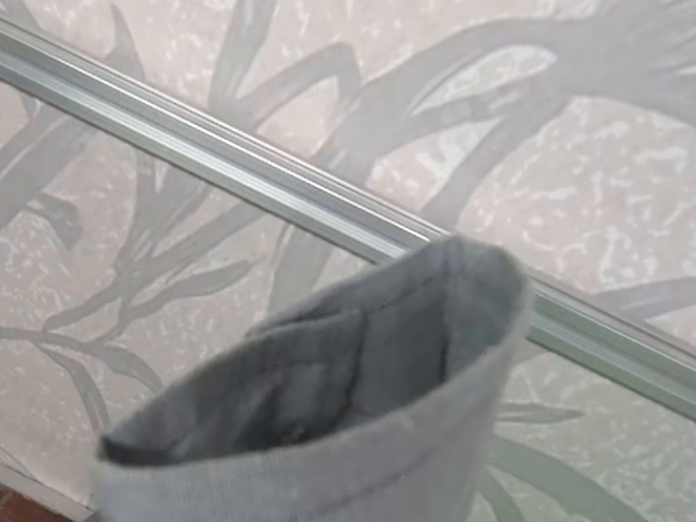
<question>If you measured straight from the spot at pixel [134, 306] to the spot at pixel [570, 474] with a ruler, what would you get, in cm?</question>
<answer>37 cm</answer>
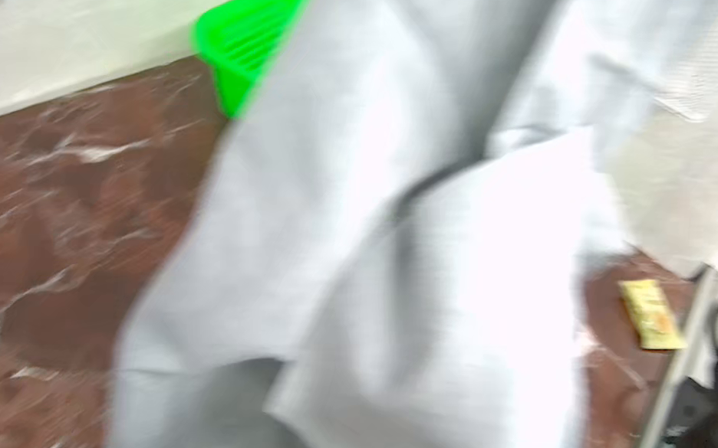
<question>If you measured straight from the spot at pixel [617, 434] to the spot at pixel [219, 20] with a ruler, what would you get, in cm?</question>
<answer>61 cm</answer>
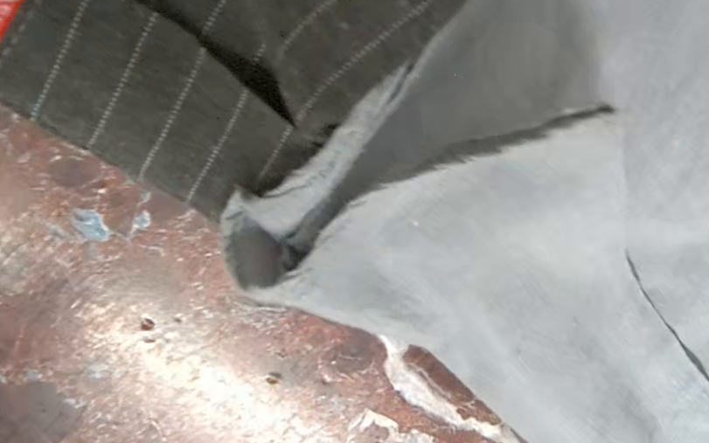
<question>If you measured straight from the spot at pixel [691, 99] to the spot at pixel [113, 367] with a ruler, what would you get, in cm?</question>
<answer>21 cm</answer>
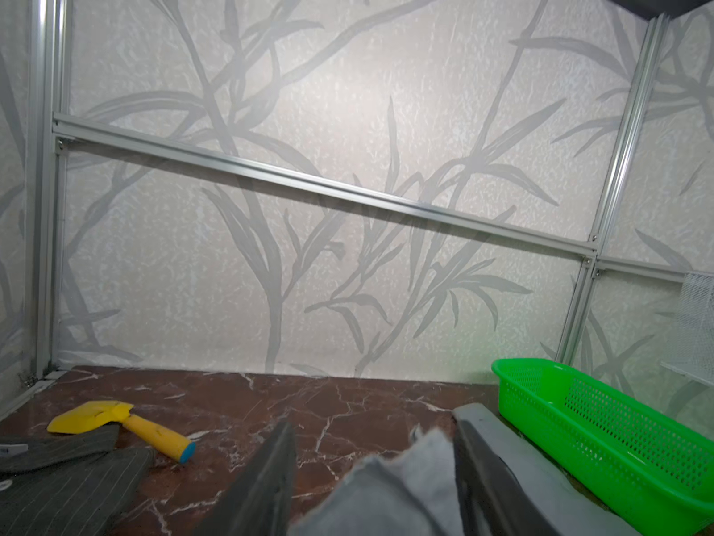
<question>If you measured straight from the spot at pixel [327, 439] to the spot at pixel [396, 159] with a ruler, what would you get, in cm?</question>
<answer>53 cm</answer>
